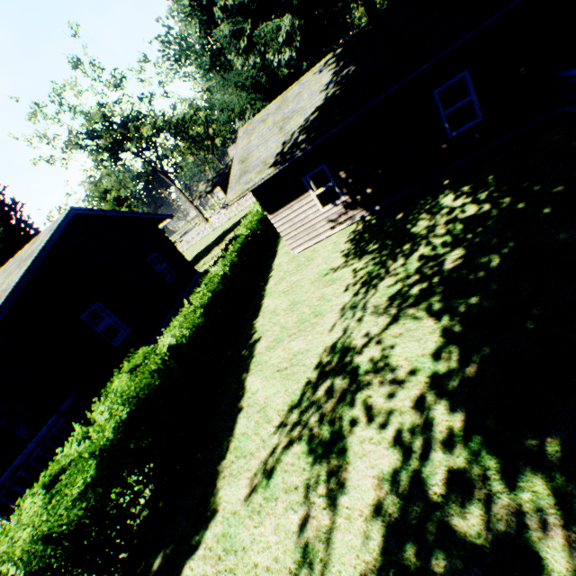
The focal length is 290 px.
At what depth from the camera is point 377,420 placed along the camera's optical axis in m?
4.64

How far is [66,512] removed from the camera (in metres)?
4.34

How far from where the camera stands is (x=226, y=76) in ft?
70.8

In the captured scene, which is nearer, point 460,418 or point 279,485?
point 460,418

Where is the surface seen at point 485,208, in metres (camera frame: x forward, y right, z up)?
(7.41, 5.09, 2.05)

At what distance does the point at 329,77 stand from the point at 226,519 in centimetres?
1429

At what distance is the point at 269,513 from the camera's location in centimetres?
448

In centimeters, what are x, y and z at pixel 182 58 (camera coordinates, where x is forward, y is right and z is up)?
(2328, -855, 1859)

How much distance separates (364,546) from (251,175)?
1077cm

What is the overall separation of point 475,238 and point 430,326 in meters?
2.77

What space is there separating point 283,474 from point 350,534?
148cm

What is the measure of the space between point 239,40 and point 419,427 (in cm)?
2425

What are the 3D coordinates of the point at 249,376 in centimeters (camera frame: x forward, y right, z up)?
(772, -103, -238)

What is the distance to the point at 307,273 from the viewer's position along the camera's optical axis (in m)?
10.8

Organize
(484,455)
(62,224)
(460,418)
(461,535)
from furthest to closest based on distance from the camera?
(62,224), (460,418), (484,455), (461,535)

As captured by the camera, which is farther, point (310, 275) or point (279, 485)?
point (310, 275)

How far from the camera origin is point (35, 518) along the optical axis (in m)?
4.36

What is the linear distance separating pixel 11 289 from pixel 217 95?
168 feet

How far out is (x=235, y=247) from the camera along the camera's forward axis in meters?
13.6

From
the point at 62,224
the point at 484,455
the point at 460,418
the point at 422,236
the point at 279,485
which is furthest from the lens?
the point at 62,224

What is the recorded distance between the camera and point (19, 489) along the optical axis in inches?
257

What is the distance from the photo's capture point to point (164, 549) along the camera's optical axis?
5090 millimetres

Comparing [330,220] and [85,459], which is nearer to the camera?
[85,459]
